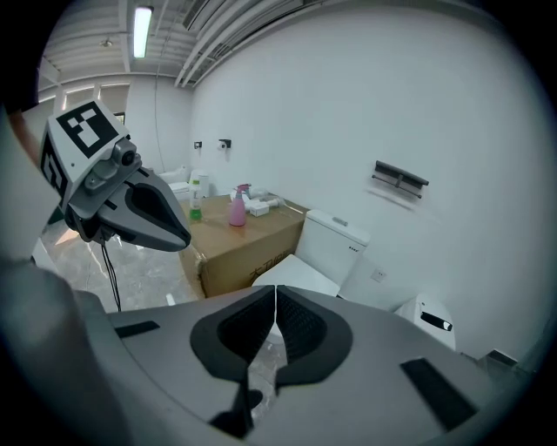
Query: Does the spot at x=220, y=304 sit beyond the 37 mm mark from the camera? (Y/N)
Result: Y.
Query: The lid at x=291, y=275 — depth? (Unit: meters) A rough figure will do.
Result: 0.69 m.
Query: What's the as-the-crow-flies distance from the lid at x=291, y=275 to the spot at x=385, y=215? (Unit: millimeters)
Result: 659 mm.
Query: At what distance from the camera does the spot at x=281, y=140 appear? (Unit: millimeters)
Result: 1009 mm.
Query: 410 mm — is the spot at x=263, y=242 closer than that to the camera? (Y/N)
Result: N.
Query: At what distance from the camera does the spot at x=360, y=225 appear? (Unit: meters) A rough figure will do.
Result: 0.77 m.
